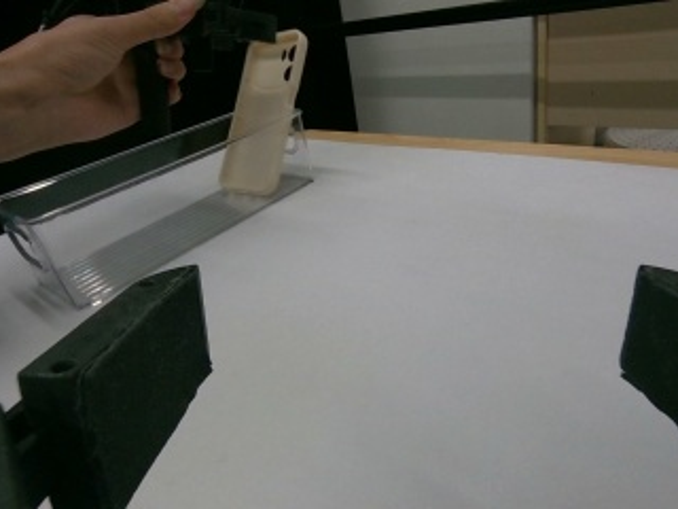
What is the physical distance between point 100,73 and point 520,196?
0.332m

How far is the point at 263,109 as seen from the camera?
1.475 feet

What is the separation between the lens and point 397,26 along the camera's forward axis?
1265mm

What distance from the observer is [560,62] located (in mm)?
1328

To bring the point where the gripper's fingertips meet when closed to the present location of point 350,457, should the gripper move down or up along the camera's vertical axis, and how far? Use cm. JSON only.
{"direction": "down", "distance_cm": 7.8}

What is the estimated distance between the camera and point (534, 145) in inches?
20.15

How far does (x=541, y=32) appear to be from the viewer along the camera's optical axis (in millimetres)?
1321

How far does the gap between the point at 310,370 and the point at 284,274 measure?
105 millimetres

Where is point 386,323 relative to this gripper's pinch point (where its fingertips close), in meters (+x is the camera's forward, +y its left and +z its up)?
(0.151, -0.011, -0.033)

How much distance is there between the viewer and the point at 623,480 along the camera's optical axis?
15.6 cm

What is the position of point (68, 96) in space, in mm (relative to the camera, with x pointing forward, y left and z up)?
(347, 196, 115)

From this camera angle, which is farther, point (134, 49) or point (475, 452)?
point (134, 49)

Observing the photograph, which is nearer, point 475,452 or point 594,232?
point 475,452

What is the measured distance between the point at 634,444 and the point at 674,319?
0.118 meters

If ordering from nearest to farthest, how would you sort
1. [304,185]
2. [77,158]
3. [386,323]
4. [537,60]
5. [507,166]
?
1. [386,323]
2. [507,166]
3. [304,185]
4. [77,158]
5. [537,60]

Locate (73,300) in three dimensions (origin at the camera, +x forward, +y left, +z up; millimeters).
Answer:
(341, 189, -33)

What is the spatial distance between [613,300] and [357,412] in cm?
15.0

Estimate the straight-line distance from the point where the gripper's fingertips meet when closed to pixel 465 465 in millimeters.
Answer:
105

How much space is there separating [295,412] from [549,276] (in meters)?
0.165

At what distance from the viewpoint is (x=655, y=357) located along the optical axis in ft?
0.279

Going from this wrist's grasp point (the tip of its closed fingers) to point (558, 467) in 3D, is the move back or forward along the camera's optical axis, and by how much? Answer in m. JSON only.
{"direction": "forward", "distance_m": 0.054}

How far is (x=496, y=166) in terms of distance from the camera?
43.2cm

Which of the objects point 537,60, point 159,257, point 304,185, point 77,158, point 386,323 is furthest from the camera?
point 537,60

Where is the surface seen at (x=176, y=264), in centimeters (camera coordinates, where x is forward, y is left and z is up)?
(38.4, 13.1, -0.8)

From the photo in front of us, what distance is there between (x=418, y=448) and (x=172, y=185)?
290 millimetres

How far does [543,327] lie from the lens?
0.231 meters

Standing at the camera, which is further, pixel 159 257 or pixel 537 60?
pixel 537 60
